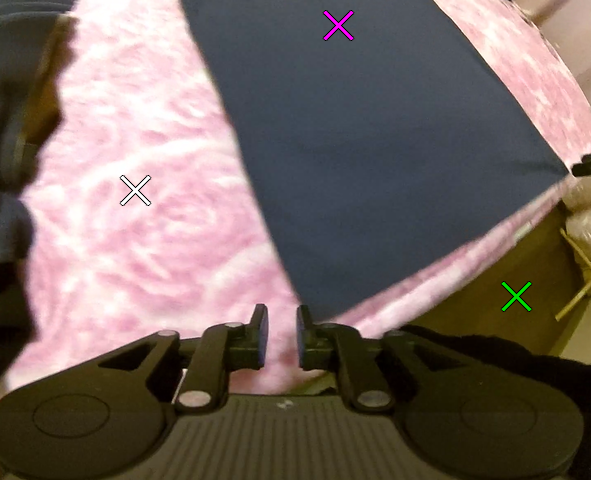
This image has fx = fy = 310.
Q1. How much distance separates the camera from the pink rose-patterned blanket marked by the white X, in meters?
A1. approximately 0.205 metres

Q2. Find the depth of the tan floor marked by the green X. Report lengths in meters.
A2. approximately 1.009 metres

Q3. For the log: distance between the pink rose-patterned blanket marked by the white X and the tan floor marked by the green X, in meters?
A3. approximately 1.342 metres

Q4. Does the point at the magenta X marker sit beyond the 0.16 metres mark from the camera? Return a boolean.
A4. true

